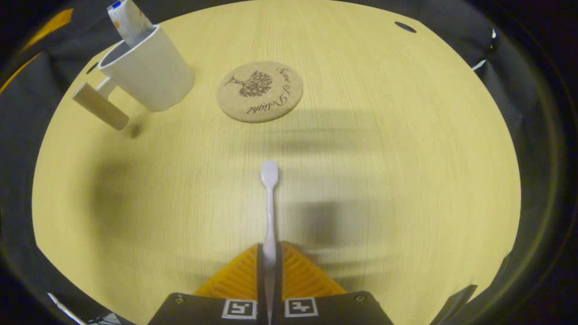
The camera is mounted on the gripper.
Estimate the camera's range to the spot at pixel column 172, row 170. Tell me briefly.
Its depth is about 17.7 cm.
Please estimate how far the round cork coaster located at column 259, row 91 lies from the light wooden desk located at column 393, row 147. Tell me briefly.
~16.0 cm
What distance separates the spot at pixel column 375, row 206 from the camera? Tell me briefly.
16.0 cm or so.
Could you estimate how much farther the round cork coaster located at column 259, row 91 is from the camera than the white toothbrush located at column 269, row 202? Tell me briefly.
Something like 4.5 cm.
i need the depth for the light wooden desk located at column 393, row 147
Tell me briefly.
The light wooden desk located at column 393, row 147 sits about 17.9 cm away.
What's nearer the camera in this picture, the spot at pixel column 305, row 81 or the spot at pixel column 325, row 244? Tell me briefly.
The nearer one is the spot at pixel column 325, row 244.
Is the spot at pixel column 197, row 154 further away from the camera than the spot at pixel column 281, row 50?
No
